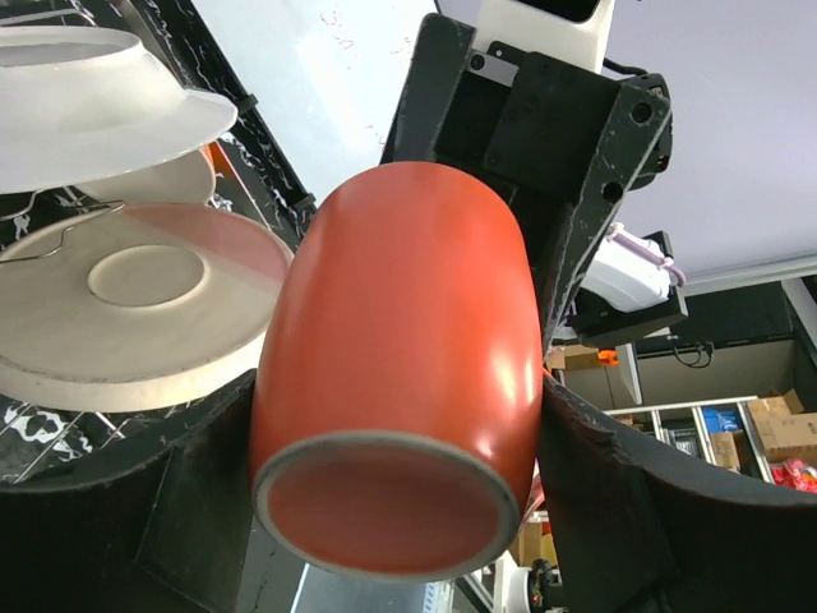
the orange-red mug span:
11.2 centimeters
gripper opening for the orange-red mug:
6.4 centimeters
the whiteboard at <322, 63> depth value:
64.3 centimeters
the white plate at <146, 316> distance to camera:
30.1 centimeters
